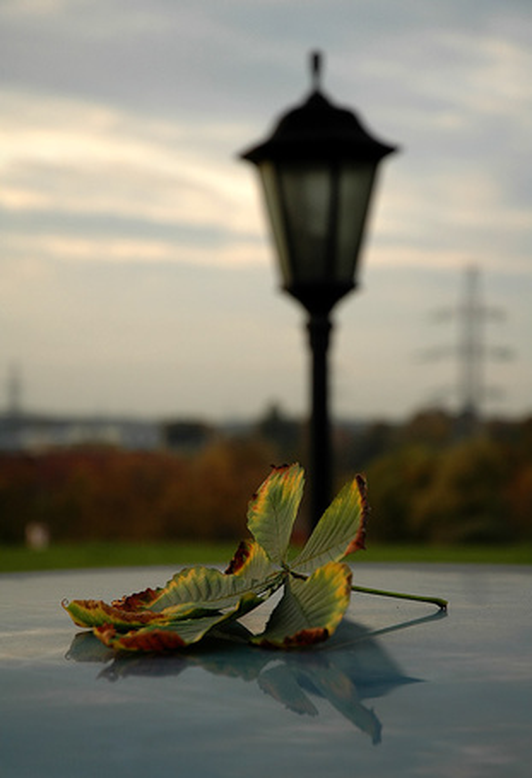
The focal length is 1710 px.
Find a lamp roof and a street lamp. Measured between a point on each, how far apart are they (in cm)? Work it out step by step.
Lamp roof: at (319, 132), depth: about 250.6 cm
Street lamp: at (317, 231), depth: about 250.1 cm
Gap across the image: about 14.6 cm
Depth gap = 250.6 - 250.1 = 0.5 cm
Straight-line distance = sqrt(gap across the image^2 + depth gap^2) = sqrt(14.6^2 + 0.5^2) = 14.6 cm
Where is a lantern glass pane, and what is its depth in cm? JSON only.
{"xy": [276, 218], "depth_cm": 253.3}
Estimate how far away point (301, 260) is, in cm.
250.1
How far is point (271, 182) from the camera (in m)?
2.521
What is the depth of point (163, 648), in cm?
106.3
